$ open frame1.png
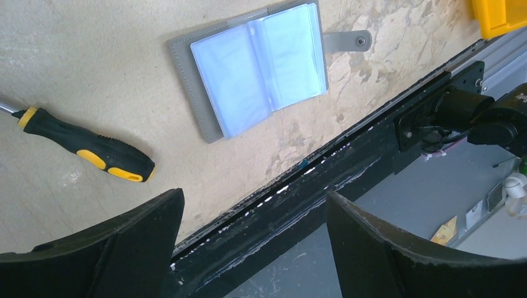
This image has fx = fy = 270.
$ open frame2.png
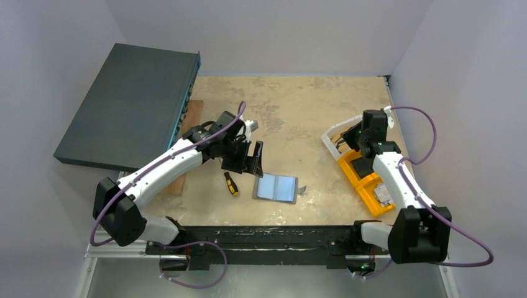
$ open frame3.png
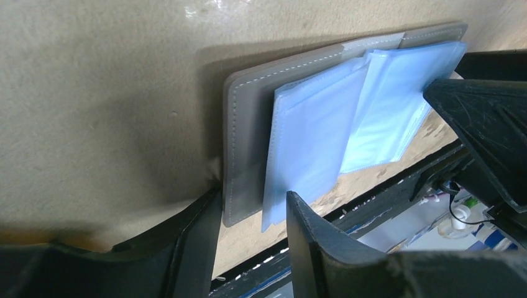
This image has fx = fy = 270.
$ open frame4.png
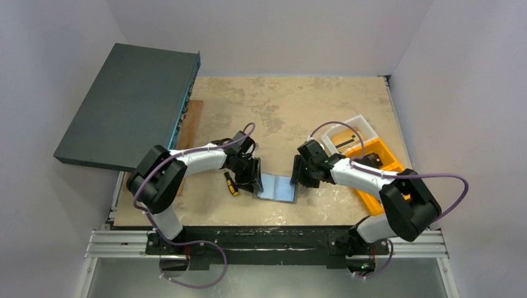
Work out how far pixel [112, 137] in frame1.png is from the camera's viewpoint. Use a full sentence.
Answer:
The distance between the lens and pixel [112, 137] in frame1.png is 9.4 in.
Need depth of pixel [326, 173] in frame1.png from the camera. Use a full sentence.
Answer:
In camera coordinates, pixel [326, 173] in frame1.png has a depth of 15.2 in.
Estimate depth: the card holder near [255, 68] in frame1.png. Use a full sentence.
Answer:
The distance from the camera to the card holder near [255, 68] in frame1.png is 10.2 in.
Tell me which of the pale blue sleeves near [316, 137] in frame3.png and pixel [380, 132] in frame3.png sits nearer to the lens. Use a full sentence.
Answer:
Of the pale blue sleeves near [316, 137] in frame3.png and pixel [380, 132] in frame3.png, nearest the camera position is the pale blue sleeves near [316, 137] in frame3.png.
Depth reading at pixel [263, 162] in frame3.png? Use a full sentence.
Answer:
In camera coordinates, pixel [263, 162] in frame3.png has a depth of 5.2 in.
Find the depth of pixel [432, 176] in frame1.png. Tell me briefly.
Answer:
Pixel [432, 176] in frame1.png sits 21.0 in from the camera.
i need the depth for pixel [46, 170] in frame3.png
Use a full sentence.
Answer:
Measured from the camera, pixel [46, 170] in frame3.png is 3.6 in away.
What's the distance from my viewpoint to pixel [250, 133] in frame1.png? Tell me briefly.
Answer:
Pixel [250, 133] in frame1.png sits 12.0 in from the camera.
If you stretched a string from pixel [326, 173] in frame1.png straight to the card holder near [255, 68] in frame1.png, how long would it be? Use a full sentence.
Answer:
The straight-line distance between pixel [326, 173] in frame1.png and the card holder near [255, 68] in frame1.png is 7.7 in.
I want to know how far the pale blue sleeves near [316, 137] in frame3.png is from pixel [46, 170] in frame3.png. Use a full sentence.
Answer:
The real-world distance between the pale blue sleeves near [316, 137] in frame3.png and pixel [46, 170] in frame3.png is approximately 4.2 in.
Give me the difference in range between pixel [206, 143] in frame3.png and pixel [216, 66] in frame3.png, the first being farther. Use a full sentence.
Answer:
Subtracting the depth of pixel [216, 66] in frame3.png from that of pixel [206, 143] in frame3.png gives 0.9 in.
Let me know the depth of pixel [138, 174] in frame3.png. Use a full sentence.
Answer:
Pixel [138, 174] in frame3.png appears at a camera distance of 4.4 in.
